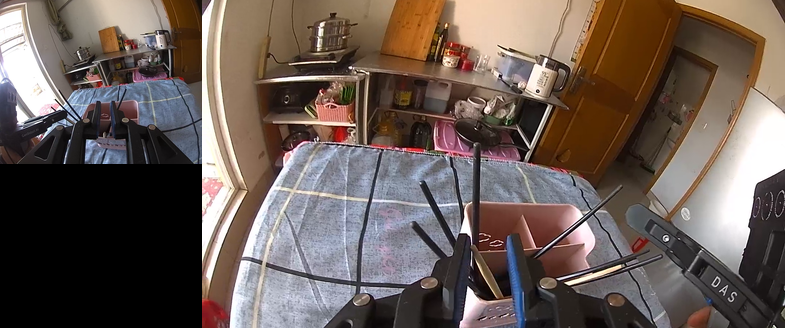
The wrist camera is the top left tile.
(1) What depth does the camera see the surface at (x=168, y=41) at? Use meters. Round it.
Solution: 0.7 m.
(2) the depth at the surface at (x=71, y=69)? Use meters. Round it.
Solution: 1.5 m.
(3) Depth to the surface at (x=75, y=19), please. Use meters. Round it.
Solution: 1.3 m.
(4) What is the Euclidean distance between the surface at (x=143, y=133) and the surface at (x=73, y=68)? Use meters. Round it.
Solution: 1.5 m.
